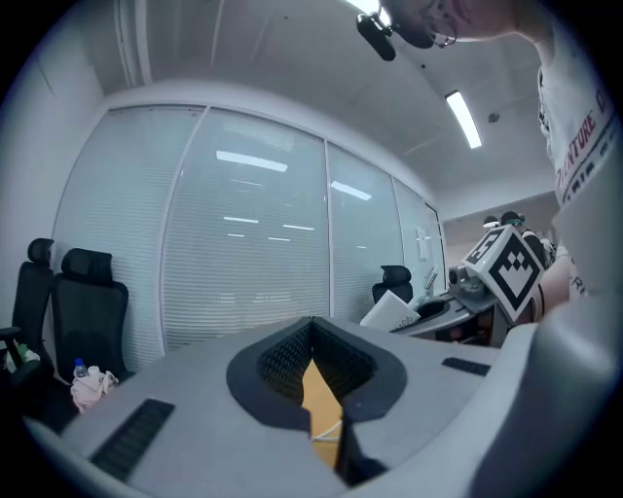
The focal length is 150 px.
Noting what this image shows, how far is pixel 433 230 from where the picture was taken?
2.31 metres

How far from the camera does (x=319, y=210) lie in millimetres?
1093

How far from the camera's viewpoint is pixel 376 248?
1.34 meters

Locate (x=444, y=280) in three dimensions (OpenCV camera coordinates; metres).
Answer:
(2.611, 0.671, 2.242)

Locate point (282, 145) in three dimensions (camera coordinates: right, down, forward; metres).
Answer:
(-0.223, -0.812, 1.029)

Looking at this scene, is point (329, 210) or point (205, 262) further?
point (329, 210)

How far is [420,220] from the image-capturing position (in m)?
2.01

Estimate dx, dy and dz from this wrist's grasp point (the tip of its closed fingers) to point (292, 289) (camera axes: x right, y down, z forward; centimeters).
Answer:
(-12.4, 22.2, 80.0)

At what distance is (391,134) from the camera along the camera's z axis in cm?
199.0

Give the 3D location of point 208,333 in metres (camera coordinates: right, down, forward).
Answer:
(-0.562, 0.481, 0.644)

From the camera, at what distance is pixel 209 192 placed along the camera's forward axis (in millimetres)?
751

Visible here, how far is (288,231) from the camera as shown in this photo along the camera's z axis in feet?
3.13

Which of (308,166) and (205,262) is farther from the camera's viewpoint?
(308,166)

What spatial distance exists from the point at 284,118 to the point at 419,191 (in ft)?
8.16

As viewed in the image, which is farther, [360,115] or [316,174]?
[360,115]

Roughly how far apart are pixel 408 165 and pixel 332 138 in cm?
183.0

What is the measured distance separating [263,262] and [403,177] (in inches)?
94.86

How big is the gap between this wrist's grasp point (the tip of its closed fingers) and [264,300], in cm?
81.0

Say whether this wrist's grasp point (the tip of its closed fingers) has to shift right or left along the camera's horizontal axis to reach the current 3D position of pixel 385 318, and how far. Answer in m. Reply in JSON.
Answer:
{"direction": "right", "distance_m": 0.077}

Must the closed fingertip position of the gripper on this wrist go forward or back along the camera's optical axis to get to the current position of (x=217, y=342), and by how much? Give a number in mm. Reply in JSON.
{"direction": "back", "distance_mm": 48}

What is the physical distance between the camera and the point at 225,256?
75.5cm

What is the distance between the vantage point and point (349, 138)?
4.800ft

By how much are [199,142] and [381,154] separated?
6.957ft

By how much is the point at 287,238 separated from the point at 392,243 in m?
1.19

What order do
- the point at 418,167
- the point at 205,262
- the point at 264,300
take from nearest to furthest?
the point at 205,262, the point at 264,300, the point at 418,167

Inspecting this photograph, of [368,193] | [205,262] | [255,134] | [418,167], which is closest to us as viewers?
[205,262]

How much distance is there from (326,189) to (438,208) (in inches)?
127.48
